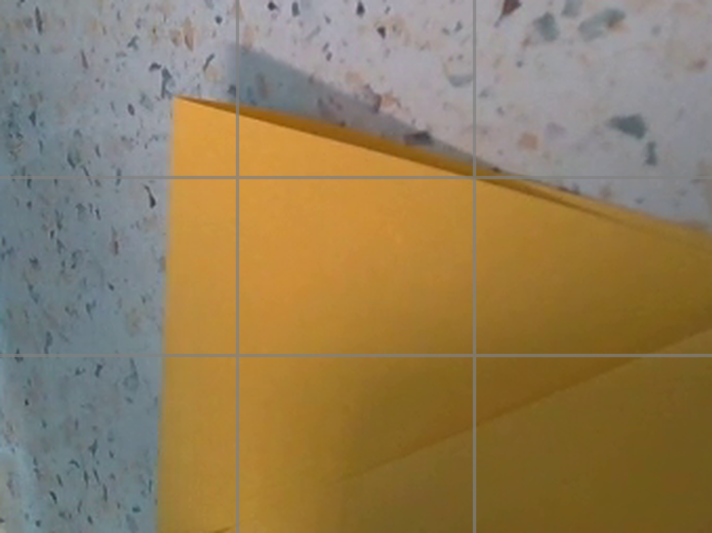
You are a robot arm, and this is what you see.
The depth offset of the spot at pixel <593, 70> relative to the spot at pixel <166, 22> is -4 cm.
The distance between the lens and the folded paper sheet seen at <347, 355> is 8 cm.
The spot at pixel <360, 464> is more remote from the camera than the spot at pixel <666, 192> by 2 cm.
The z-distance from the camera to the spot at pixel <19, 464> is 16 cm.
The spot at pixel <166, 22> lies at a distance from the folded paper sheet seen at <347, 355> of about 5 cm.
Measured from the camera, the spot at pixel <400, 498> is 8 cm away.
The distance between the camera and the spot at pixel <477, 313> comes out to 7 cm.
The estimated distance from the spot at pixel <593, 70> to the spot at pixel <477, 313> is 2 cm.
